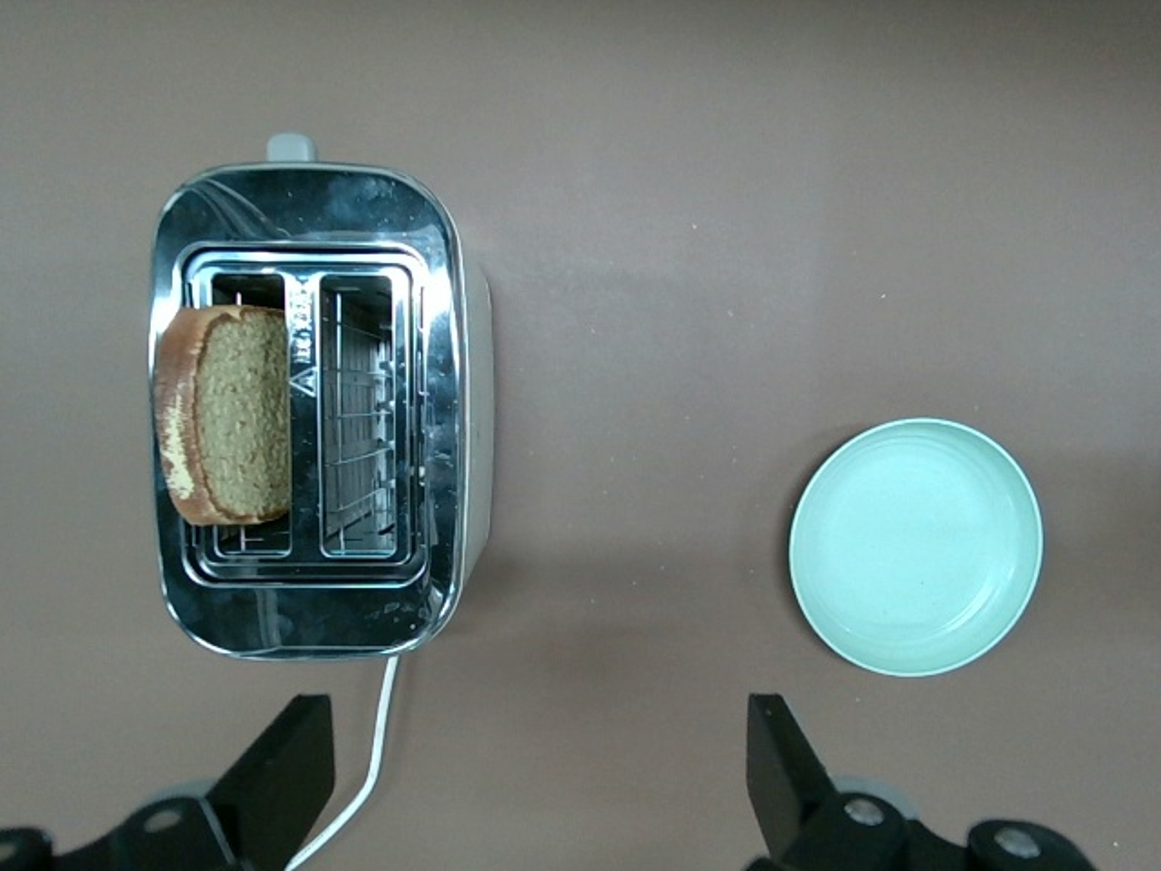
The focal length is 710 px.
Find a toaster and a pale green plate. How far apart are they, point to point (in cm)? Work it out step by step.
Toaster: pixel (345, 245), depth ≈ 33.8 cm
Pale green plate: pixel (917, 534), depth ≈ 54.8 cm
Gap across the image ≈ 41.1 cm
Depth gap = 54.8 − 33.8 = 21.0 cm
Straight-line distance = √(gap across the image² + depth gap²) = √(41.1² + 21.0²) = 46.2 cm
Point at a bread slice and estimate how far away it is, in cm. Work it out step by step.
Pixel: (220, 363)
Opposite edges: (218, 307), (225, 523)
Size in pixels = √((225 − 218)² + (523 − 307)²) = 216 px
Real size ≈ 9.8 cm
Depth = focal length × real size ÷ size in pixels = 710 × 9.8 ÷ 216 = 32.2 cm
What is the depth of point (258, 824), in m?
0.117
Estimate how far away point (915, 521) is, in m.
0.548
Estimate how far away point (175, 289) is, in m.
0.336
